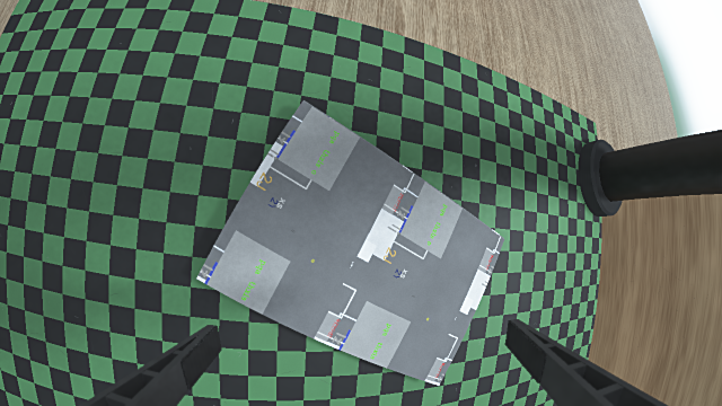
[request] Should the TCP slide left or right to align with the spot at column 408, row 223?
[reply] right
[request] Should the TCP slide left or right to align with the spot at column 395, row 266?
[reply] right
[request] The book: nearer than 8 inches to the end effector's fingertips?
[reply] yes
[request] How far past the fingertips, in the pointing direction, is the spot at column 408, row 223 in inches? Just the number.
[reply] 3.9
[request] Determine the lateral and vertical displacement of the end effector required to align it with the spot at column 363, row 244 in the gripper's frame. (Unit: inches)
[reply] 0.0 right, 0.7 up
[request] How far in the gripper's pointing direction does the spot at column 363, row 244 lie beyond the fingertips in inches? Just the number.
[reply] 3.4
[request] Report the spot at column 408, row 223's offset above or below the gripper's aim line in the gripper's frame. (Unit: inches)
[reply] 1.2 up
